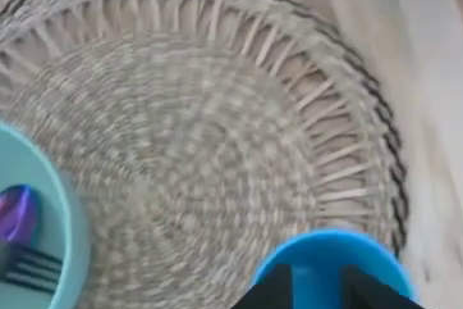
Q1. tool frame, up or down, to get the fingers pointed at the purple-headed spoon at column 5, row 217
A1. down

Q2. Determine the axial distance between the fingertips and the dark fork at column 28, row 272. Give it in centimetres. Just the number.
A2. 14.0

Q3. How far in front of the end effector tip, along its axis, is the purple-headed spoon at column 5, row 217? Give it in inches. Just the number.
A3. 5.8

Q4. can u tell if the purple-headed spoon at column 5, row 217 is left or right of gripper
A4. left

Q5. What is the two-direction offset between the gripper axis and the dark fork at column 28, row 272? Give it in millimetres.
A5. left: 172; down: 76

